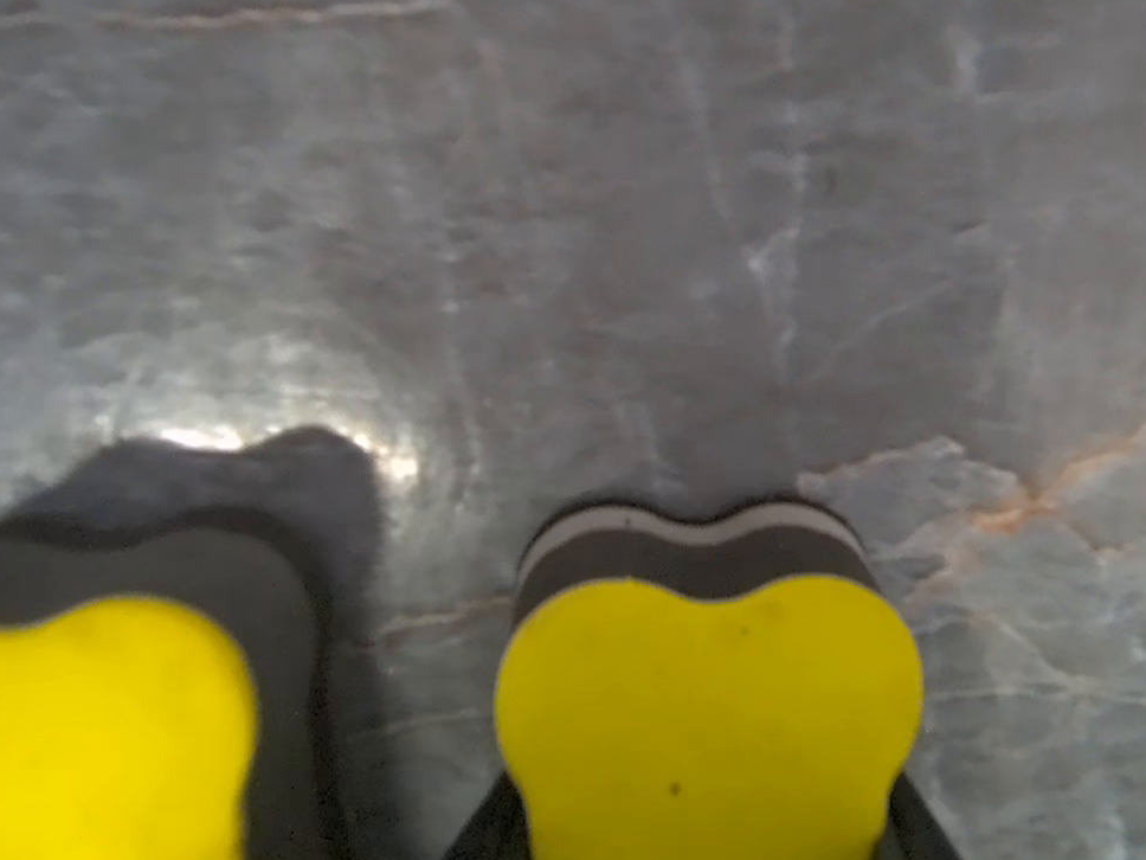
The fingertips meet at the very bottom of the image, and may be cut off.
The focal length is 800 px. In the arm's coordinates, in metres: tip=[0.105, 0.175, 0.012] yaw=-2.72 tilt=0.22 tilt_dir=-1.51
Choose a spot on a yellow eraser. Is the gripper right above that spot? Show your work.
Yellow eraser: pixel (708, 692)
Spot straight below the gripper: (696, 818)
Offset right in the image ≈ 0.000 m
Offset up in the image ≈ 0.027 m
Image right, in the arm's axes = (cos(yaw), sin(yaw)) = (cos(-2.72), sin(-2.72)) = (-0.912, -0.409)
Image up, in the arm's axes = (-sin(yaw), cos(yaw)) = (0.409, -0.912)
Move = offset right · image right + offset up · image up = 0.000 · (-0.912, -0.409) + 0.027 · (0.409, -0.912) = (0.011, -0.025) m
Goal = tip + move = (0.105, 0.175) + (0.011, -0.025) = (0.116, 0.150) m
Distance to move = √(0.011² + (-0.025)²) = 0.027 m
Lined up (within 0.02 m)? 0.027 ≥ 0.02, so no
